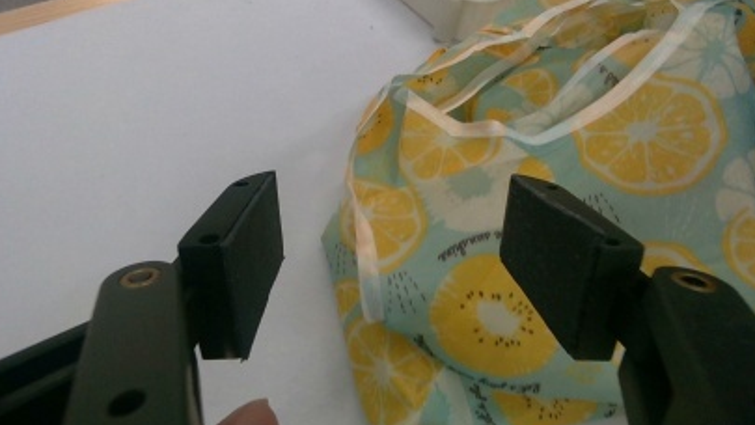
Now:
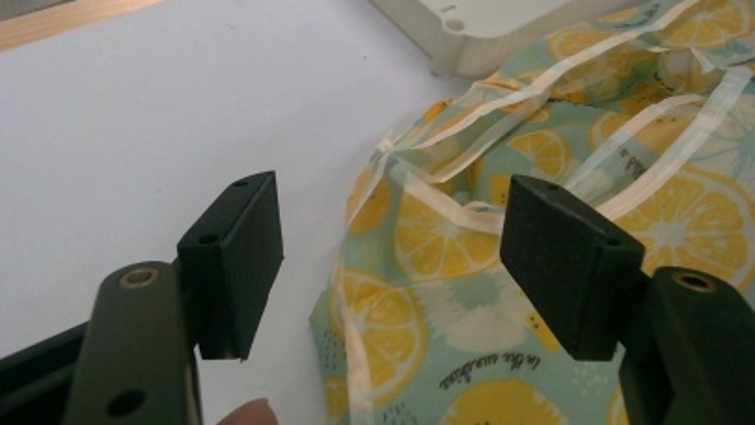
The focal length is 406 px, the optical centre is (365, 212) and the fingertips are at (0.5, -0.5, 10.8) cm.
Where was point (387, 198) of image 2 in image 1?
[392, 119]
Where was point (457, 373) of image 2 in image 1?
[454, 248]
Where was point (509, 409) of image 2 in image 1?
[500, 279]
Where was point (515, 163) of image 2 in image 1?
[508, 98]
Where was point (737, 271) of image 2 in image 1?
[701, 157]
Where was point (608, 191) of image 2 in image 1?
[589, 101]
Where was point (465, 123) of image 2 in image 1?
[461, 57]
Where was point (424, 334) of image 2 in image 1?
[424, 221]
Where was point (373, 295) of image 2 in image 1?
[380, 194]
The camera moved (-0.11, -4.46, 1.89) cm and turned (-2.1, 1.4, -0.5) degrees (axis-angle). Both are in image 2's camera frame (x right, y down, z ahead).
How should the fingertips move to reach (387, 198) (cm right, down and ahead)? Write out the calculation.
Same point in image 1: (392, 119)
Lens distortion: small
Corrected for the turn = (392, 119) rotated by (2.1, -1.4, 0.5) degrees = (383, 104)
Parallax in y = 104 - 198 = -94 px
Pixels from centre = 104 - 212 = -108 px
Depth = (focal length · move down - pixels from centre · move ahead) / parallax = (406 · (-4.46) - (-108) · 1.89) / (-94) = (-1810.76 - (-204.12)) / (-94) = -1606.64 / (-94) = 17.1 cm
Right of the camera = (x - centre x) · depth / focal length = (387 - 365) · 17.1 / 406 = 0.9 cm
Down from the camera = (y - centre y) · depth / focal length = (198 - 212) · 17.1 / 406 = -0.6 cm
From the fingertips = (right, down, depth) - fingertips = (0.9, -0.6, 17.1) - (0.5, -0.5, 10.8) = (0.4, -0.1, 6.3) cm
Would the fingertips close on that exact spot? no
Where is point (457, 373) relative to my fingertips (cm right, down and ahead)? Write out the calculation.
Same point in image 1: (454, 248)
Lens distortion: small
Corrected for the turn = (454, 248) rotated by (2.1, -1.4, 0.5) degrees = (443, 234)
Parallax in y = 234 - 373 = -139 px
Pixels from centre = 234 - 212 = 22 px
Depth = (focal length · move down - pixels from centre · move ahead) / parallax = (406 · (-4.46) - 22 · 1.89) / (-139) = (-1810.76 - 41.58) / (-139) = -1852.34 / (-139) = 13.3 cm
Right of the camera = (x - centre x) · depth / focal length = (457 - 365) · 13.3 / 406 = 3.0 cm
Down from the camera = (y - centre y) · depth / focal length = (373 - 212) · 13.3 / 406 = 5.3 cm
From the fingertips = (right, down, depth) - fingertips = (3.0, 5.3, 13.3) - (0.5, -0.5, 10.8) = (2.5, 5.8, 2.5) cm
Would the fingertips close on that exact spot? no
